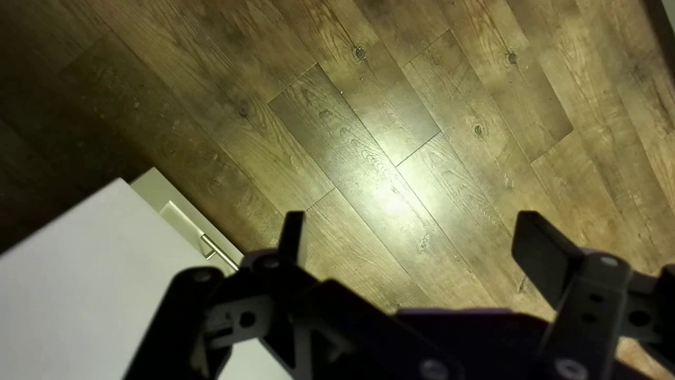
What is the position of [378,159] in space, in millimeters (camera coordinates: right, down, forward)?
(95, -78, 951)

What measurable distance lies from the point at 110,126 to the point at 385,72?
2.010 ft

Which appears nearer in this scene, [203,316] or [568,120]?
[203,316]

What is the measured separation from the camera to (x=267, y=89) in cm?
86.1

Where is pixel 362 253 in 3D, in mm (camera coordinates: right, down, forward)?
(60, 166, 1017)

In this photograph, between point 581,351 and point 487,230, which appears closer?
point 581,351

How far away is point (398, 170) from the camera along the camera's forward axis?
969mm

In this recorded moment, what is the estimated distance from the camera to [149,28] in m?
0.79

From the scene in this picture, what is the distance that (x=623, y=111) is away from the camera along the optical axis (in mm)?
1031

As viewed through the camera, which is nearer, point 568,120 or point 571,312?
point 571,312

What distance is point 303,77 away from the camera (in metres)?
0.87

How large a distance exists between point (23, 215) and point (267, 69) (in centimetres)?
61.6

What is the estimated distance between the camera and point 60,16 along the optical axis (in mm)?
752

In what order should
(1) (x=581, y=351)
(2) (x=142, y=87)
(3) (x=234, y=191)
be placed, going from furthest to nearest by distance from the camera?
(3) (x=234, y=191)
(2) (x=142, y=87)
(1) (x=581, y=351)

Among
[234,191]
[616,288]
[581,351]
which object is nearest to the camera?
[581,351]

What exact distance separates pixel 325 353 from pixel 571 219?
119.0cm

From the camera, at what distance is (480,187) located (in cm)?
101.9

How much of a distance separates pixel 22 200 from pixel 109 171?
0.19m

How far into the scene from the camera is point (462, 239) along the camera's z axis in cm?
105.4

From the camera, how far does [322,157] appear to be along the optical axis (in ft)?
3.04

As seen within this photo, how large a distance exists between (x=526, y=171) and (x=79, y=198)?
3.558 ft

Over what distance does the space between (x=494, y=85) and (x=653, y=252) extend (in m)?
0.75

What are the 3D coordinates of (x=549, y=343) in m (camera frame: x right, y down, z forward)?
(0.041, 0.030, 0.076)
